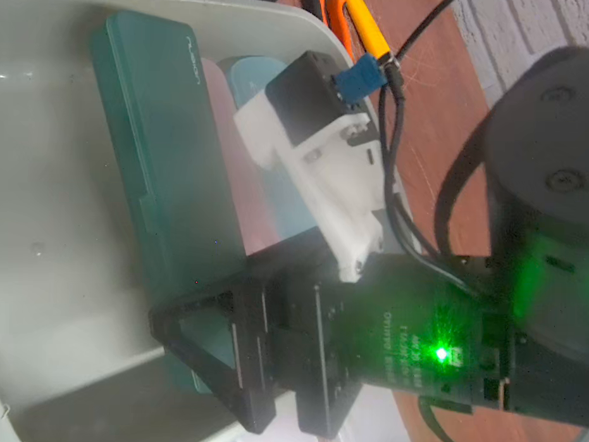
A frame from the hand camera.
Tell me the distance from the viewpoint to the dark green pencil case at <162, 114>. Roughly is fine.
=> ~9 inches
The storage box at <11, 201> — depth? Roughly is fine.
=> ~9 inches
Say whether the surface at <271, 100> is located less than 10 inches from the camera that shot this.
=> Yes
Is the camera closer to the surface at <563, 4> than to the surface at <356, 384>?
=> No
